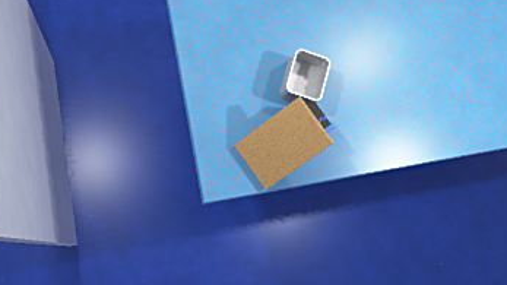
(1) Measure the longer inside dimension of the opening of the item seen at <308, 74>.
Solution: 8.2 centimeters
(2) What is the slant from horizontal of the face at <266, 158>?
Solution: 36°
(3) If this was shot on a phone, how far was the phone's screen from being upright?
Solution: 74°
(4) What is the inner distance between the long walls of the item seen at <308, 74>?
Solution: 6.3 centimeters
